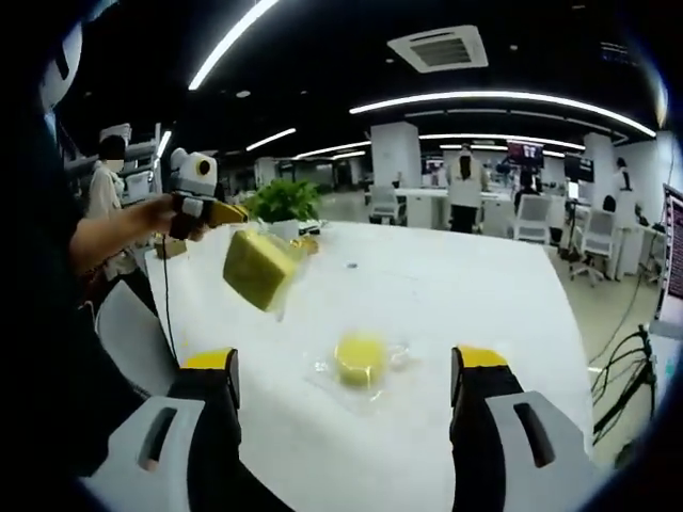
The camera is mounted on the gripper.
So between the yellow silicone block at pixel 259,271 and the potted plant, which one is the smaller item in reality?

the yellow silicone block

Toward the yellow silicone block at pixel 259,271: does the potted plant go closer to the camera or farther from the camera?

closer

